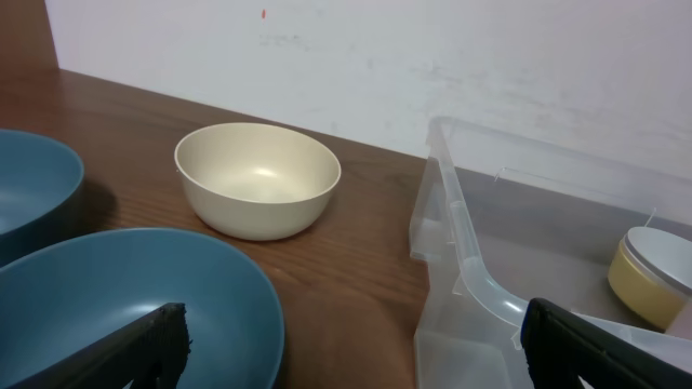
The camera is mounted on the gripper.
Operator: To remove the part of the blue bowl seen at (84, 285) from the shot by discarding one half, left or right, which half goes?
Robot: left
Operator: If a spotlight crossed the photo starting at the right edge, would it light the blue bowl seen at (84, 285) after or before lighting the centre?
Robot: after
